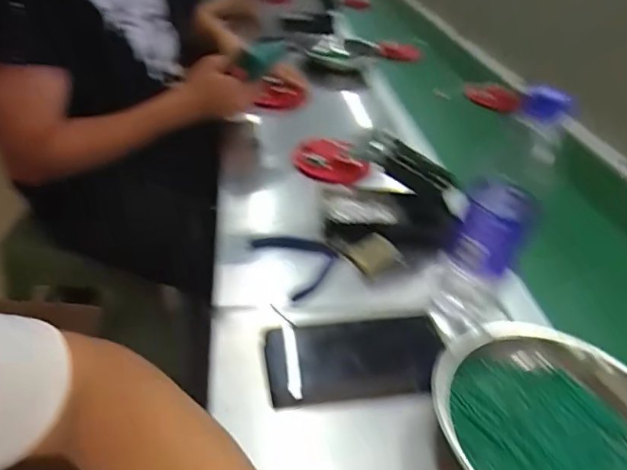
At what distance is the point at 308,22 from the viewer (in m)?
1.563

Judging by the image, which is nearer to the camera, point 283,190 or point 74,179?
point 283,190

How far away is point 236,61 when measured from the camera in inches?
30.40

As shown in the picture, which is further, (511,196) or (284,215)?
(284,215)

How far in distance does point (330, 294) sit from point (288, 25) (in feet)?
4.011

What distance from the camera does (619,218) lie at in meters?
0.442

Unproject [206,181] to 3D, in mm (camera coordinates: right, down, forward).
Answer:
(-202, -100, 891)

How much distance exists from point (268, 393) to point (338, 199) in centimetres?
28.6

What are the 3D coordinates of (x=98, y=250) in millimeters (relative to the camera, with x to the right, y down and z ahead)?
(-461, 33, 1006)

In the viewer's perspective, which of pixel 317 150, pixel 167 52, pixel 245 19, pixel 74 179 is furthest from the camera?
pixel 245 19

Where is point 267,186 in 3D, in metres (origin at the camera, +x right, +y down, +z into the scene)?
(-0.079, -0.082, 0.813)

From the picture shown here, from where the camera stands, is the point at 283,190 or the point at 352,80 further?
the point at 352,80

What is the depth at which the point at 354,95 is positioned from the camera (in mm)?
1169

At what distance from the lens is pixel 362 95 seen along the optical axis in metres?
1.180

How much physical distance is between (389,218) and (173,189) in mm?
477

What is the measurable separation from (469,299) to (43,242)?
995 mm

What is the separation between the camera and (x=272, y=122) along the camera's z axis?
4.008 ft

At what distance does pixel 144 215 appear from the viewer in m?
0.936

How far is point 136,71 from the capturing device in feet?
2.703

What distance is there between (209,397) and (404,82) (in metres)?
0.976

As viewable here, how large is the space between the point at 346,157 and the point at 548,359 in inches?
15.49

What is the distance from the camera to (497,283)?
47.8 cm

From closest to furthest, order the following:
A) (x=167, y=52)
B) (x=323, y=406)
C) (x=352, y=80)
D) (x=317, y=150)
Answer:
(x=323, y=406) < (x=317, y=150) < (x=167, y=52) < (x=352, y=80)
